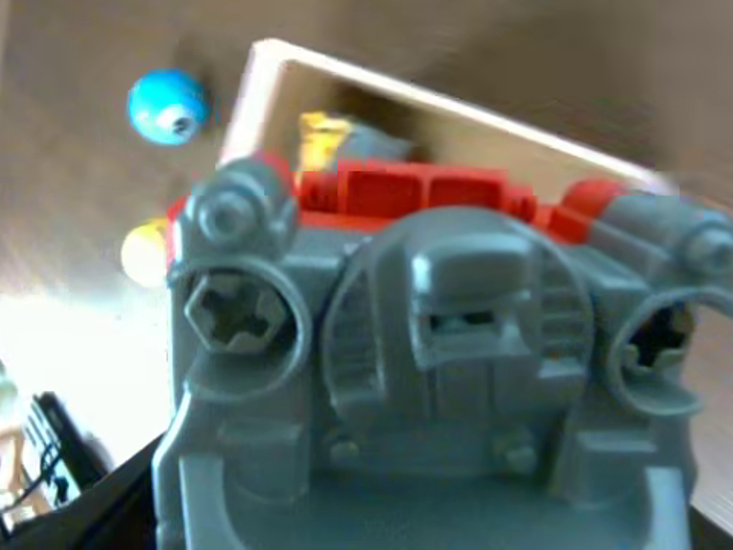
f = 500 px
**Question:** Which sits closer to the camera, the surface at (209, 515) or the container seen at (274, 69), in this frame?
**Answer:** The surface at (209, 515) sits closer.

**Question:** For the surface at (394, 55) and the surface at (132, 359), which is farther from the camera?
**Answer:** the surface at (132, 359)

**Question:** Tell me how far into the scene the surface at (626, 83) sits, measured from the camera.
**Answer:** The depth is 0.240 m.

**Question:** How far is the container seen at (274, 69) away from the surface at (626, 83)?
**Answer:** They're about 0.172 m apart.

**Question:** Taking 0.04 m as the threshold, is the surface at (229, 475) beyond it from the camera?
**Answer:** yes

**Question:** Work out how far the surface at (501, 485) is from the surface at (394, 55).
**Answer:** 0.304 m or so.

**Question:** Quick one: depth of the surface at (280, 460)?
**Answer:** Approximately 0.065 m.

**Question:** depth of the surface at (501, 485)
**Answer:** The depth is 0.071 m.

